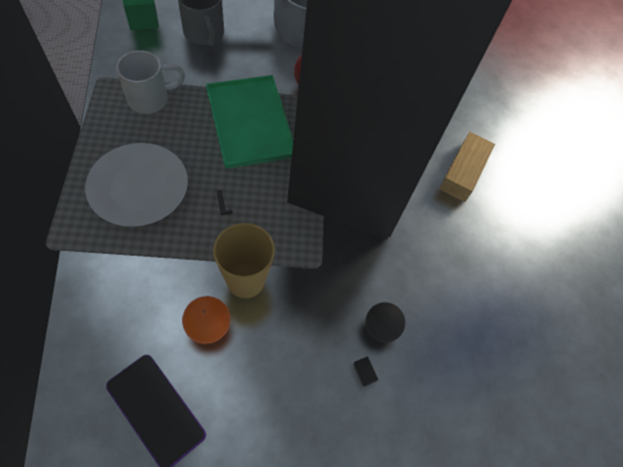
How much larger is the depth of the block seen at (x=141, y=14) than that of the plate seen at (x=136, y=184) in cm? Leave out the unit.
13.5
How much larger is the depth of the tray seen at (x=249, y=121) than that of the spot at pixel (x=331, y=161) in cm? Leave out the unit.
20.1
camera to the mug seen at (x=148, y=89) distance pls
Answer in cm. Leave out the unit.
83.7
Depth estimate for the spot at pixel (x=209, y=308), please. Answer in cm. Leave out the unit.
67.5
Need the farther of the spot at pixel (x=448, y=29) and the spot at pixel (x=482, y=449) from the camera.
spot at pixel (x=482, y=449)
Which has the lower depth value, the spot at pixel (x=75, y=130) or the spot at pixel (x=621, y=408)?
spot at pixel (x=621, y=408)
